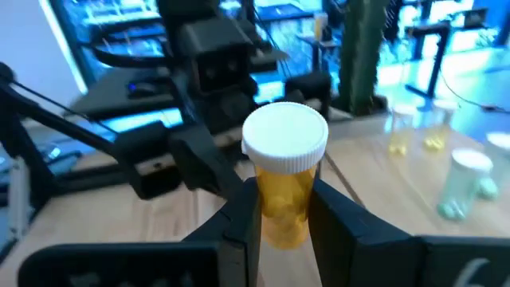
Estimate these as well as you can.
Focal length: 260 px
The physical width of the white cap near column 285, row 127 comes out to 1.0 inches.
